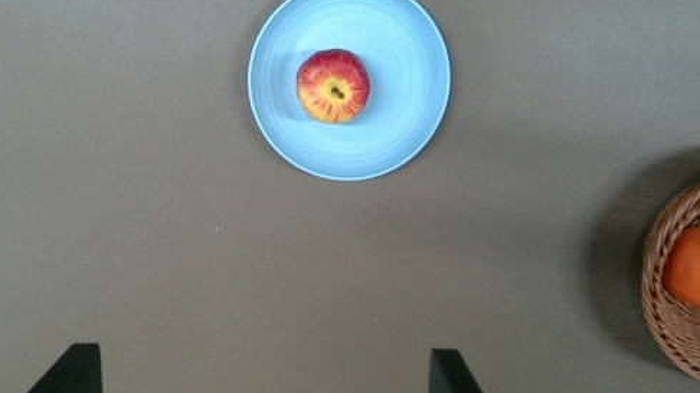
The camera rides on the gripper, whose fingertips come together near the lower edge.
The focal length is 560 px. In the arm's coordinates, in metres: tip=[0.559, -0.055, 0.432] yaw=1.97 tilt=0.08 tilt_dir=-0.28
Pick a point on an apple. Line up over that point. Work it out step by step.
Apple: pixel (333, 84)
Going straight down, the gripper lands at: (312, 168)
Offset right in the picture ≈ 0.022 m
Offset up in the picture ≈ 0.086 m
Picture right, in the arm's axes = (cos(yaw), sin(yaw)) = (cos(1.97), sin(1.97)) = (-0.389, 0.921)
Picture up, in the arm's axes = (-sin(yaw), cos(yaw)) = (-0.921, -0.389)
Move = offset right · picture right + offset up · picture up = 0.022 · (-0.389, 0.921) + 0.086 · (-0.921, -0.389) = (-0.088, -0.013) m
Goal = tip + move = (0.559, -0.055) + (-0.088, -0.013) = (0.471, -0.068) m
Distance to move = √((-0.088)² + (-0.013)²) = 0.089 m
Lined up before moving (within 0.02 m)? 0.089 ≥ 0.02, so no
